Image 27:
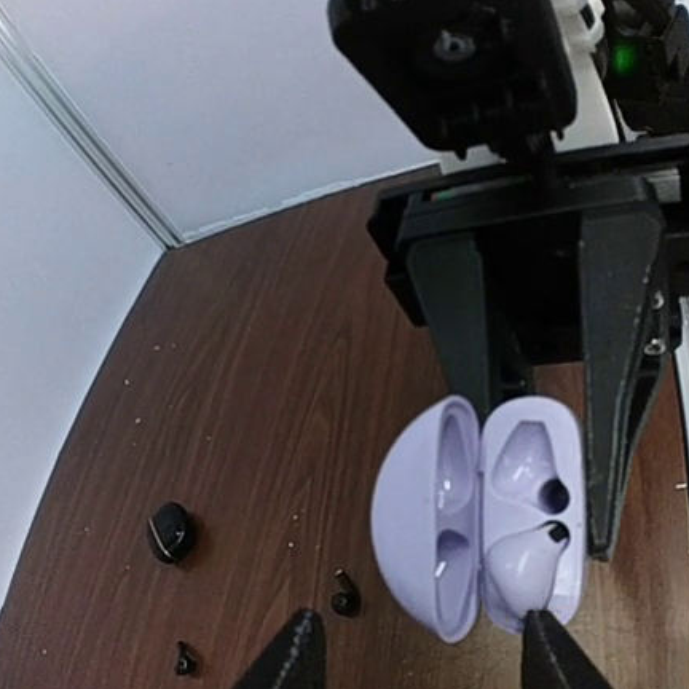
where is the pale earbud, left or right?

right

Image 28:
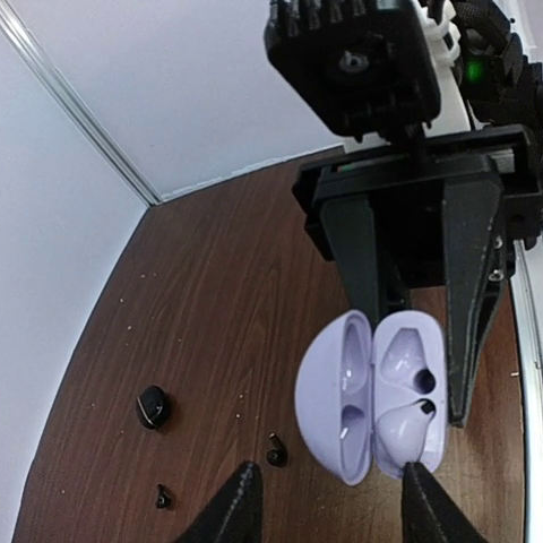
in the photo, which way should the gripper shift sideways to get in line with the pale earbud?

right

